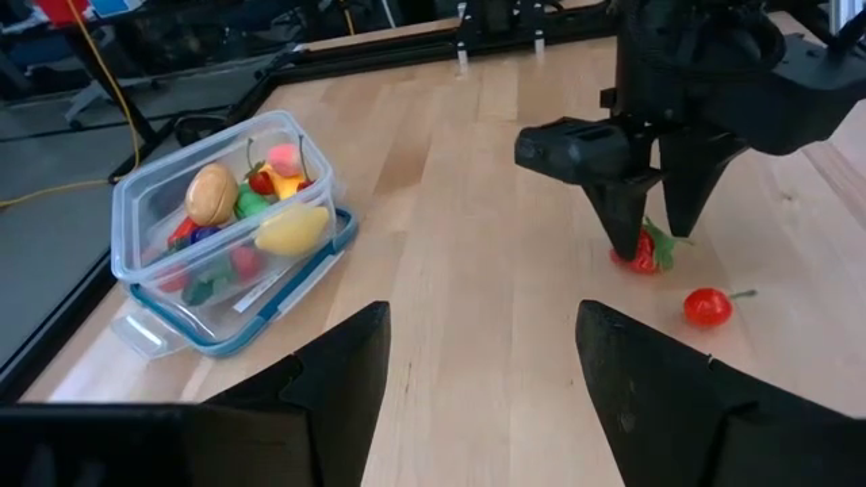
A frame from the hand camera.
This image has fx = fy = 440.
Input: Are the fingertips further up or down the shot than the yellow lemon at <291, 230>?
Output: The fingertips are further down in the shot.
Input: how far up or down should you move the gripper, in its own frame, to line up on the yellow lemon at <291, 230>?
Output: Move the gripper 1.9 in down.
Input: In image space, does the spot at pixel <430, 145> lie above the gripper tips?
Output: Yes.
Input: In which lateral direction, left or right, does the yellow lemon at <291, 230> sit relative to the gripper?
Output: Left, judging by the image.
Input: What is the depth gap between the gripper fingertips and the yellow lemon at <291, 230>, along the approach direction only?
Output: 8.9 in along the approach axis.
